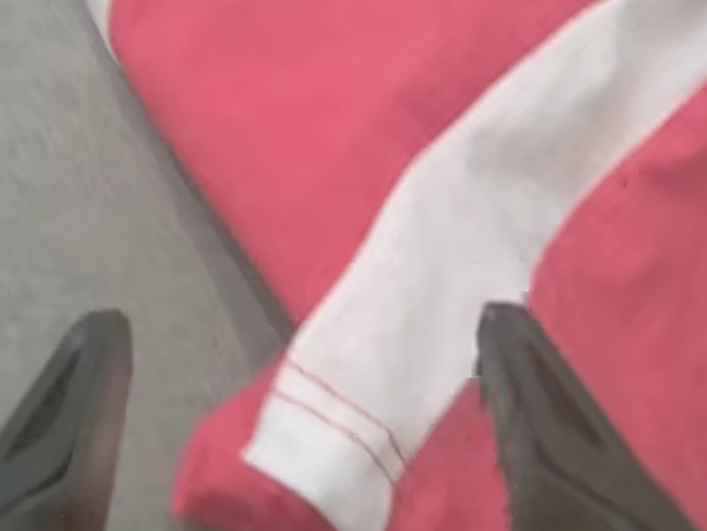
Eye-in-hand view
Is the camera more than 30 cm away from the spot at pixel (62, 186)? No
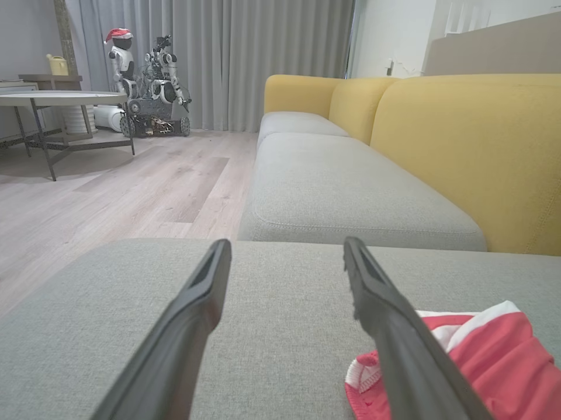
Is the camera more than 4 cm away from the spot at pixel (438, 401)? Yes
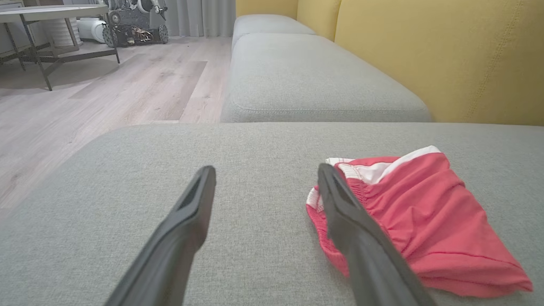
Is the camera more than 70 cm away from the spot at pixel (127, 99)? Yes
